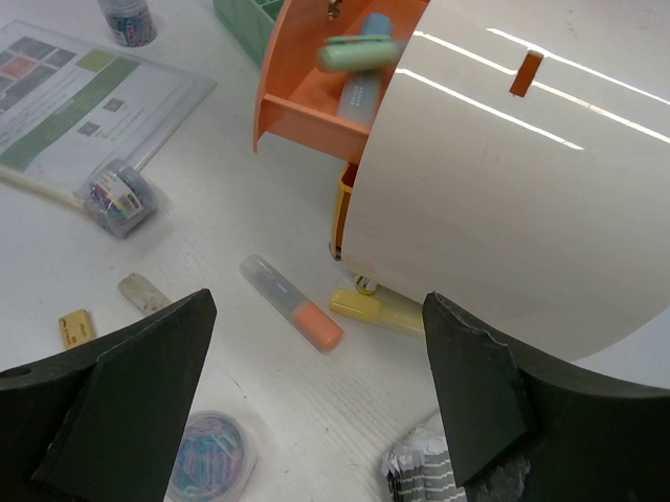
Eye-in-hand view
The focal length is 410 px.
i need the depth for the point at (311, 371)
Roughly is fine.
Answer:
Its depth is about 0.35 m.
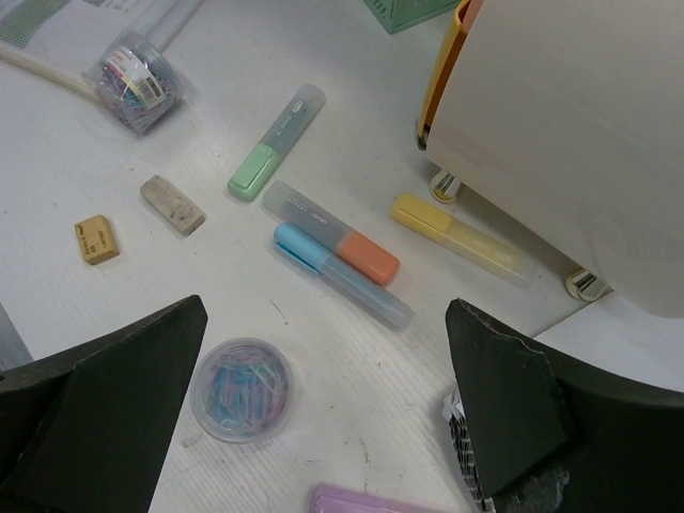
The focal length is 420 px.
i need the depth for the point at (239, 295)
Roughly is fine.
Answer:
Its depth is about 0.31 m.
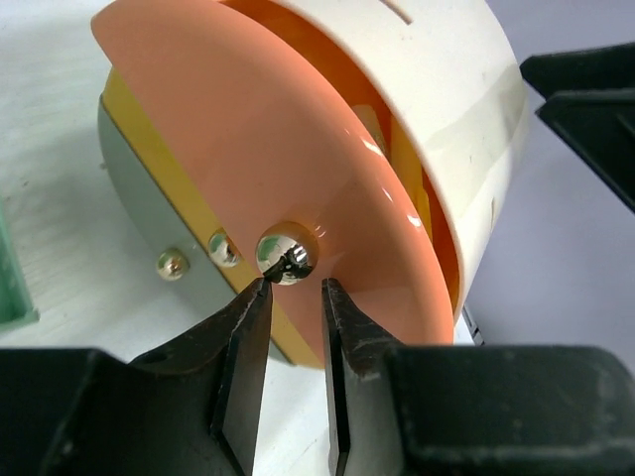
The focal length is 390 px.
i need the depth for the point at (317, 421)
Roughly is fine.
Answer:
Its depth is about 0.41 m.
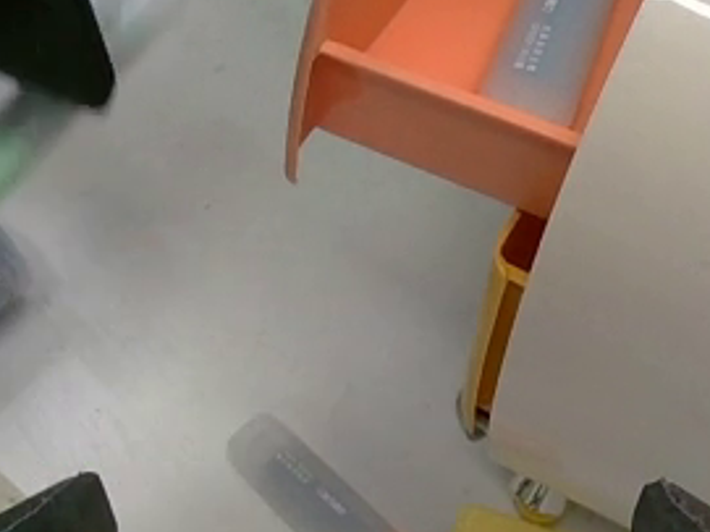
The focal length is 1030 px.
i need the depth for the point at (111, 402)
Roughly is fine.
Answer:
Its depth is about 0.42 m.
